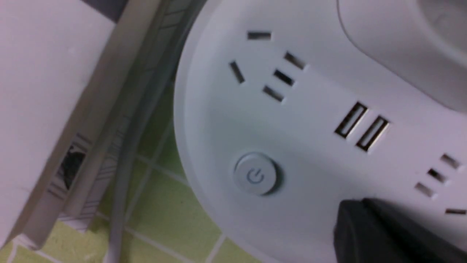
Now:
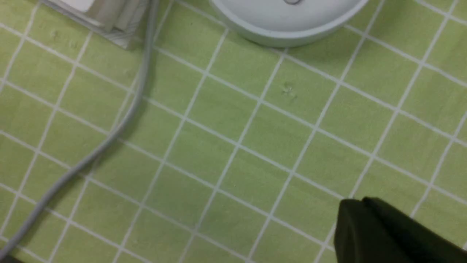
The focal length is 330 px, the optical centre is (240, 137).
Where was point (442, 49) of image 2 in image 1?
out of view
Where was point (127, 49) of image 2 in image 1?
[88, 228]
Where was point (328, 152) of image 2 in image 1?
out of view
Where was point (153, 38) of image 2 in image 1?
[124, 218]
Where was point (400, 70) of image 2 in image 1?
out of view
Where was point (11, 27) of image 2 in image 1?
out of view
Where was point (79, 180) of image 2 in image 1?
out of view
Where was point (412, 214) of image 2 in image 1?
out of view
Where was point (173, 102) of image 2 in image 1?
out of view
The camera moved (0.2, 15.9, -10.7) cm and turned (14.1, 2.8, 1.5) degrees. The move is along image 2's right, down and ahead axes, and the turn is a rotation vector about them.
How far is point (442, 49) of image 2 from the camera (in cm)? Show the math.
Match in image 1: out of view, so can't triangulate
Depth by eye ≈ 24.9 cm
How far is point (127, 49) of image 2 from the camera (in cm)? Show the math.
Match in image 1: (88, 228)
Lens distortion: small
Corrected for the turn = (88, 228) rotated by (-14.1, -2.8, -1.5) degrees = (53, 333)
Shift in y = 333 − 49 = 284 px
Pixels from centre = 333 − 137 = 196 px
Depth = (focal length × move down − pixels from centre × move ahead) ÷ shift = (330 × 15.9 − 196 × (-10.7)) ÷ 284 = (5247 − (-2097.2)) ÷ 284 = 7344.2 ÷ 284 = 25.9 cm
